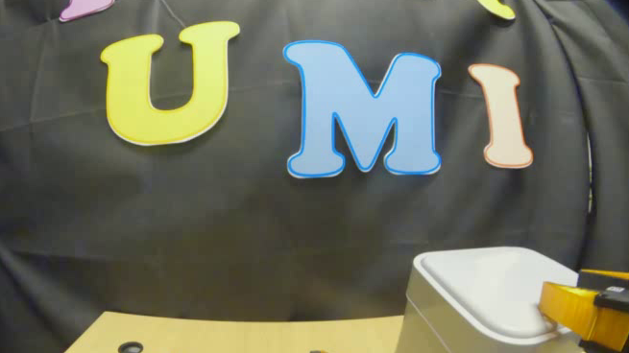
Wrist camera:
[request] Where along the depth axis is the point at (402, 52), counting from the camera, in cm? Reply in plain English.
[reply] The distance between the camera and the point at (402, 52) comes out to 67.2 cm.
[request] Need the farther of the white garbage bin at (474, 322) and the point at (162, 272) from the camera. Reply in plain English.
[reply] Of the white garbage bin at (474, 322) and the point at (162, 272), the more distant from the viewpoint is the point at (162, 272).
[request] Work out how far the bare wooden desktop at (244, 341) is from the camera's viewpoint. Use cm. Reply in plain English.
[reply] The depth at the bare wooden desktop at (244, 341) is 56.4 cm.
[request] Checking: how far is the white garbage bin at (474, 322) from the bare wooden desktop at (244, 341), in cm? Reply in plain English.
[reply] The estimated distance from the bare wooden desktop at (244, 341) to the white garbage bin at (474, 322) is 53.3 cm.
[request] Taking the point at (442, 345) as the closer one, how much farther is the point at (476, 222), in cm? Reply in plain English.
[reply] Taking the point at (442, 345) as the reference, the point at (476, 222) is farther away by 44.5 cm.
